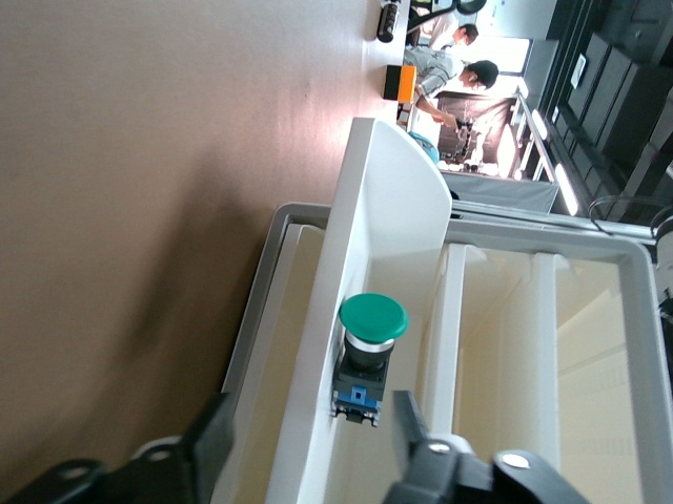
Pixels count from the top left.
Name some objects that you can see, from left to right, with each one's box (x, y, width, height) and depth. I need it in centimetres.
1. white plastic bin: [213, 120, 460, 384]; 27.8 cm
2. green push button switch: [339, 293, 70, 51]; 18.3 cm
3. black cylindrical object: [376, 3, 23, 40]; 75.8 cm
4. orange and black box: [383, 65, 33, 38]; 98.2 cm

